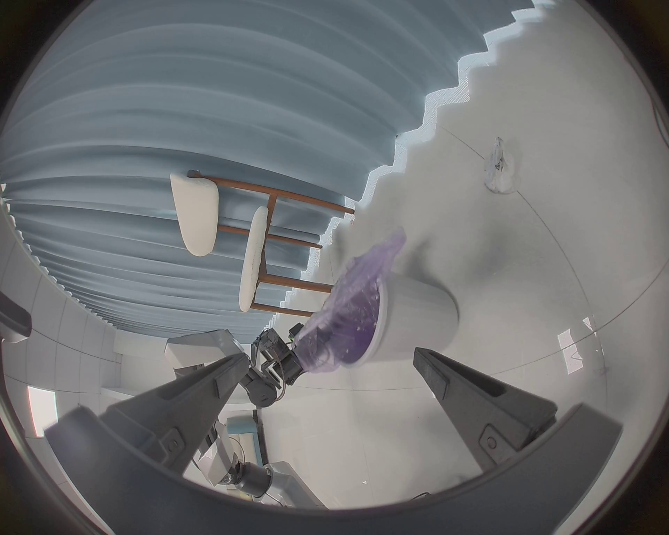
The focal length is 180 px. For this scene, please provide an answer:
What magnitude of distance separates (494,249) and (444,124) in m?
0.433

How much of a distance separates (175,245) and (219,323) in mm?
1460

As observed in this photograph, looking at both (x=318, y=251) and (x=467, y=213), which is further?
(x=318, y=251)

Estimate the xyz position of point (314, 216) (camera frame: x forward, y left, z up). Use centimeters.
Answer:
(94.2, 10.6, 27.5)

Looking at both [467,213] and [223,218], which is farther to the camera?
[223,218]

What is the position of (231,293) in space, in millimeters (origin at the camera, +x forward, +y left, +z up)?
(1334, 828, -204)

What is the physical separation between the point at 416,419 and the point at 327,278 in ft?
2.521

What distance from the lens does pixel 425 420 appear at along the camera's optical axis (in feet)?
1.251

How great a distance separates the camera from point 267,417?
6.920ft

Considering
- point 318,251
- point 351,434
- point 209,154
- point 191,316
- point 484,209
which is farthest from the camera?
point 191,316

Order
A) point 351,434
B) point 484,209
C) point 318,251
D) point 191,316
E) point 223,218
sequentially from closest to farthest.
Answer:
point 484,209 → point 351,434 → point 223,218 → point 318,251 → point 191,316

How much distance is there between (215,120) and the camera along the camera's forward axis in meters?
0.431

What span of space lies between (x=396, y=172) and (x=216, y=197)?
73.0 cm

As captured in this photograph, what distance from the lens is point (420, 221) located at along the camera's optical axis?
0.518m

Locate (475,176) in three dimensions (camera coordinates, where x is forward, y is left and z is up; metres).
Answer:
(0.361, -0.365, 0.235)

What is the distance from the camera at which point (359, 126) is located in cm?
51.5

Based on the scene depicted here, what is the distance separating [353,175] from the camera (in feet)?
2.316

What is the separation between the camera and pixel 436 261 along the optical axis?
45.9cm

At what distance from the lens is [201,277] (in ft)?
3.504

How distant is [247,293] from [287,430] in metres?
1.729

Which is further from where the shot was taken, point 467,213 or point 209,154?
point 209,154

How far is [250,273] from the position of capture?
475mm

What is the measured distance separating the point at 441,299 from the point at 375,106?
0.604 metres
